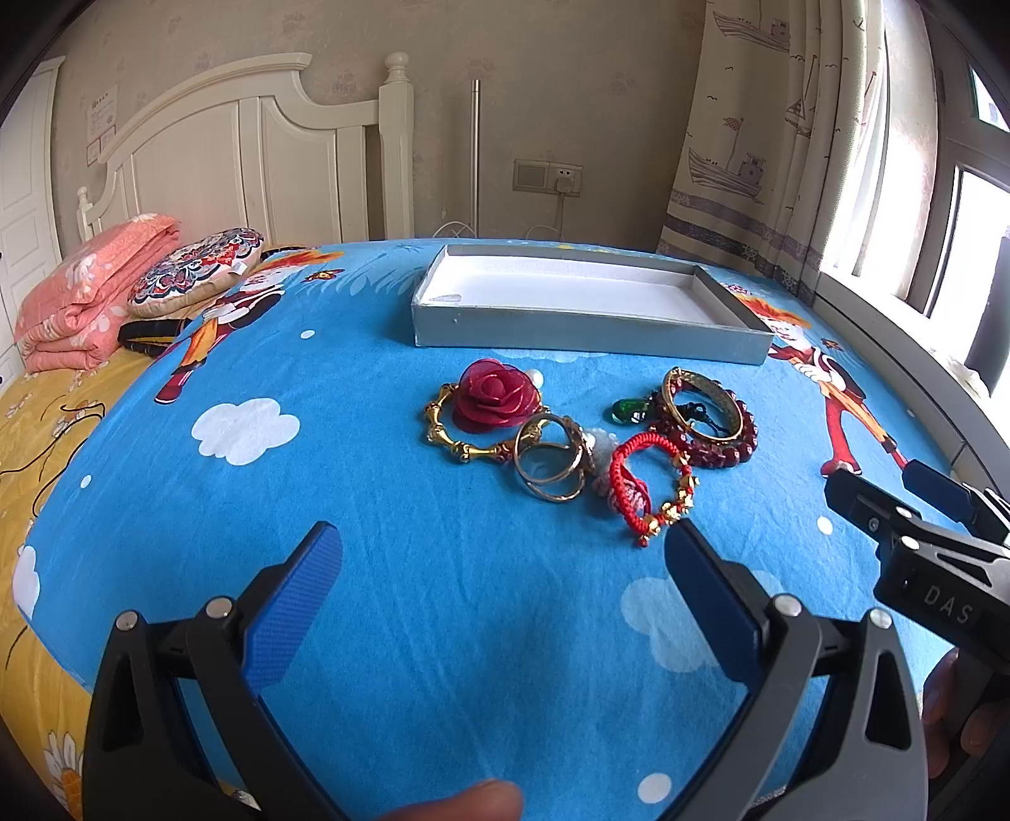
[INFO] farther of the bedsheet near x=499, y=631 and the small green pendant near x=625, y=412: The small green pendant.
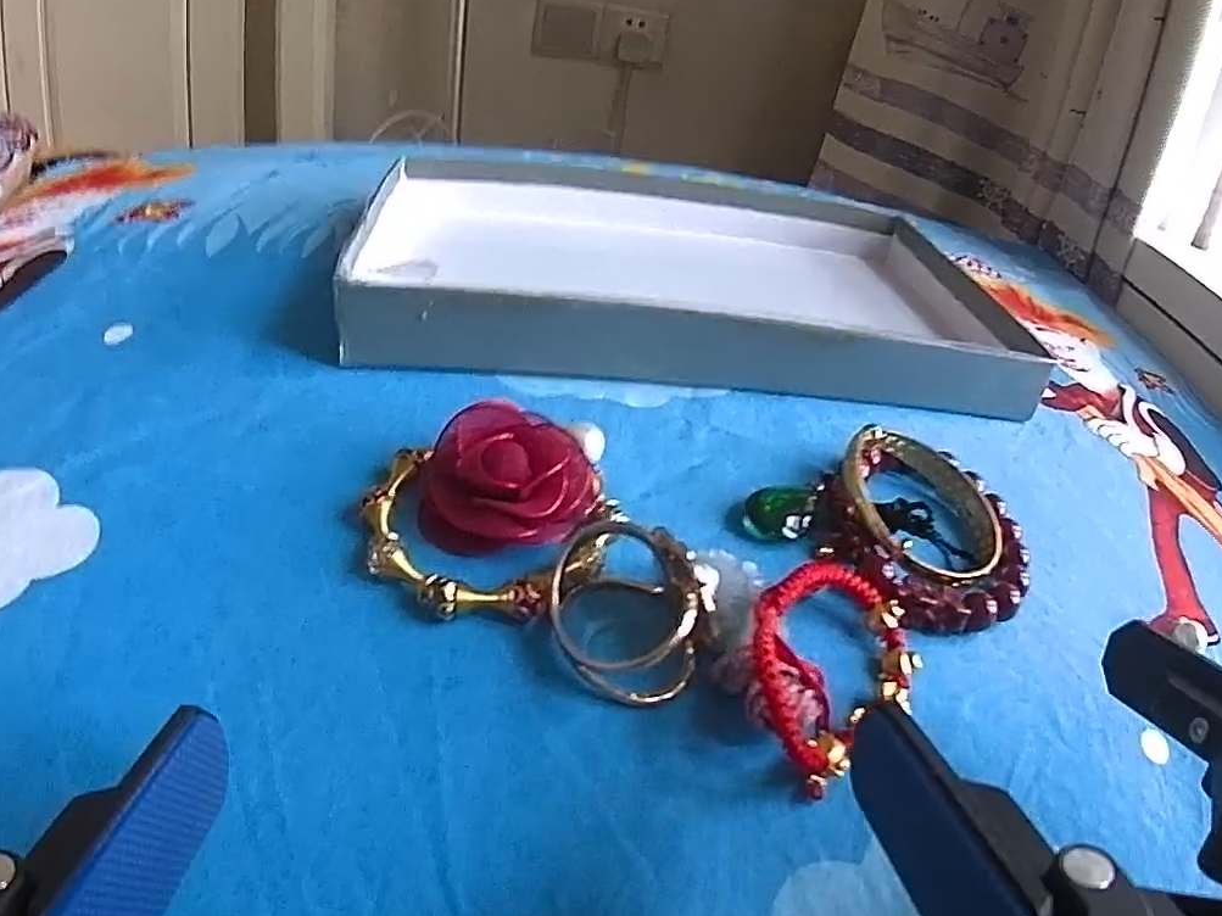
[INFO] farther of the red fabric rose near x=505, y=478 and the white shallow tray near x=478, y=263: The white shallow tray.
